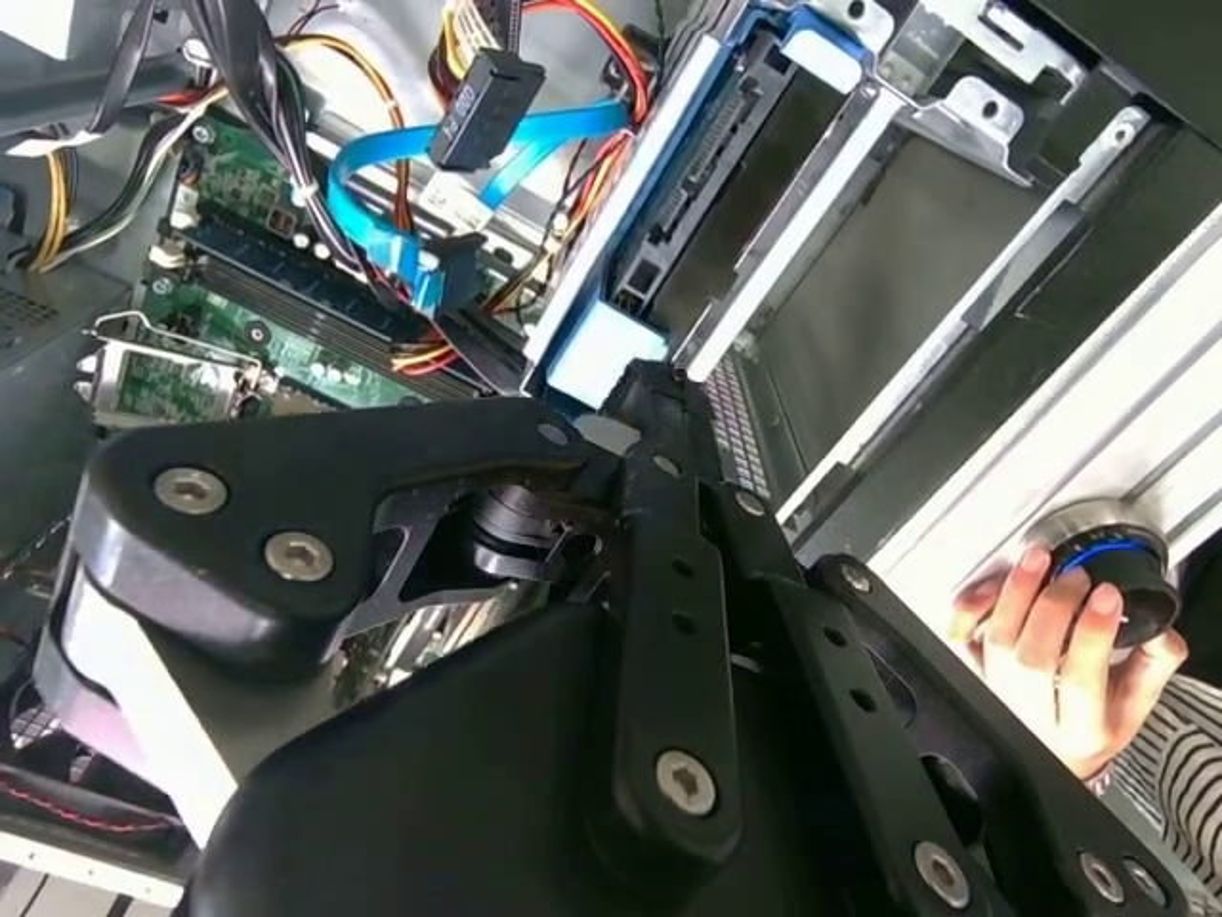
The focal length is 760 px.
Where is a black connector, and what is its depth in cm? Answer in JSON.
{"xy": [499, 90], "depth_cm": 13.8}
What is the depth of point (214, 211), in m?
0.308
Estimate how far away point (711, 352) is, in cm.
19.1
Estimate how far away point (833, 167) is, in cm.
16.8
